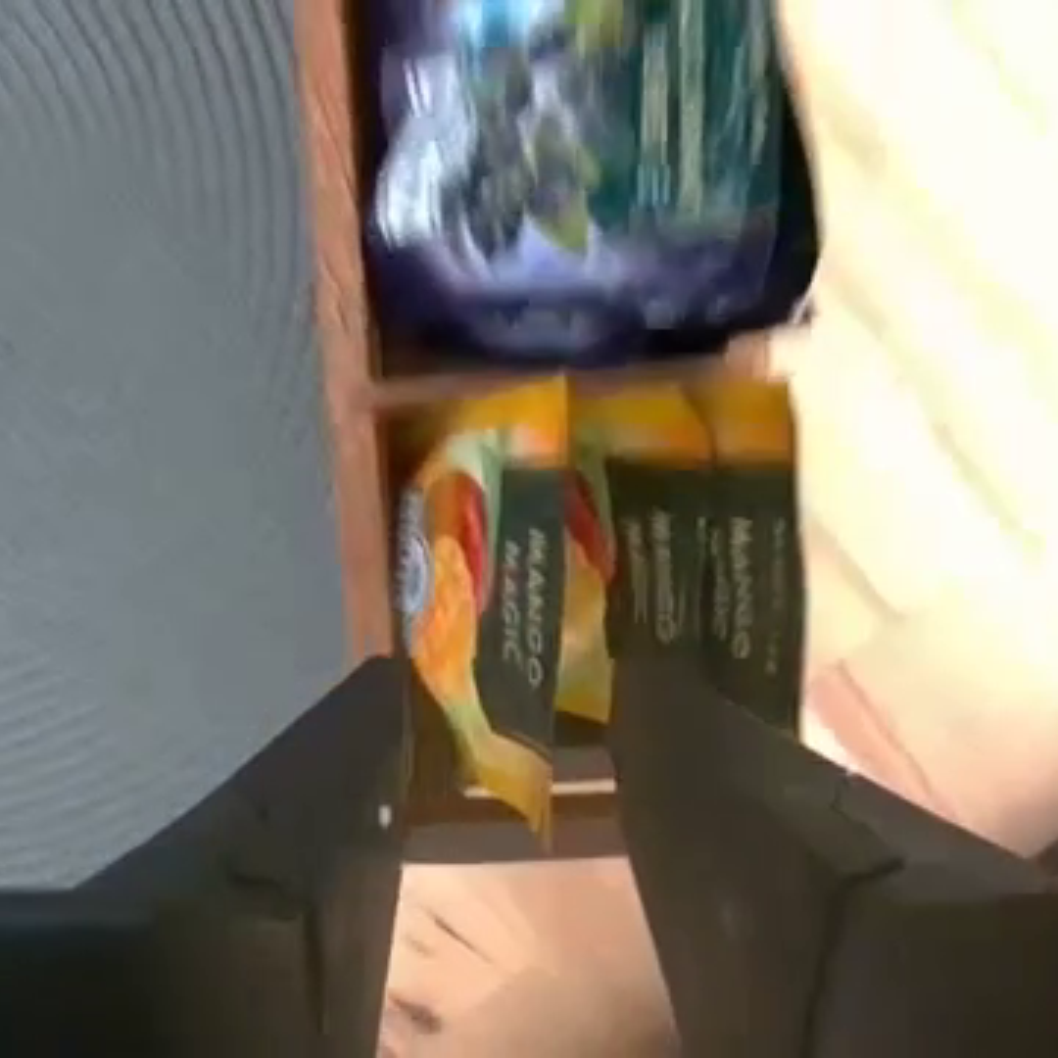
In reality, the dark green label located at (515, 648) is 11 millimeters wide.
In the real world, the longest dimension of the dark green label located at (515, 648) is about 40 millimeters.
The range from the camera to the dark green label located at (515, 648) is 142 millimeters.
